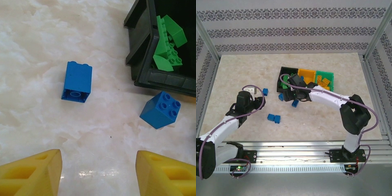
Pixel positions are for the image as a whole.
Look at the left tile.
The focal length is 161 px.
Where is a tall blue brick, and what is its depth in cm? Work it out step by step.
Location: (76, 81)
Edges: (74, 101), (81, 64)
Apparent size = √((81 − 74)² + (101 − 64)²) = 38 px
Physical size ≈ 4.8 cm
Distance from the camera = focal length × physical size ÷ apparent size = 161 × 4.8 ÷ 38 = 20.3 cm
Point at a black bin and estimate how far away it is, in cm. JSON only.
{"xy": [143, 61], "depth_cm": 20.8}
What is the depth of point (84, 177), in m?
0.18
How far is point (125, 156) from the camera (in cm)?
20.3
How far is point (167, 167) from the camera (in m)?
0.07
